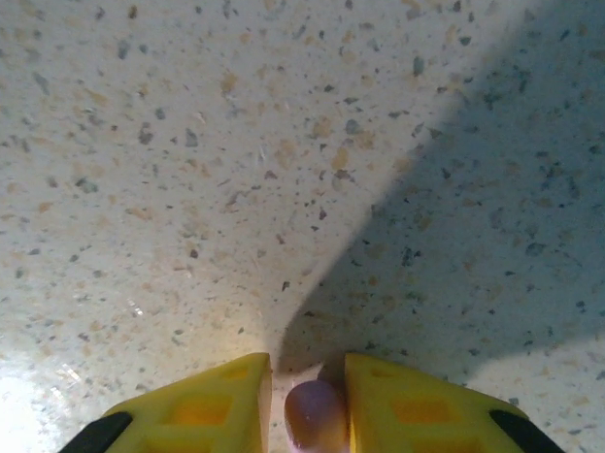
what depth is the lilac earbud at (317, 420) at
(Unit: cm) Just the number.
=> 8.6
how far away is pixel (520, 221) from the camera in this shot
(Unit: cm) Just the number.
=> 7.7
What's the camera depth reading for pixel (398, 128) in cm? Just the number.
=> 7.3
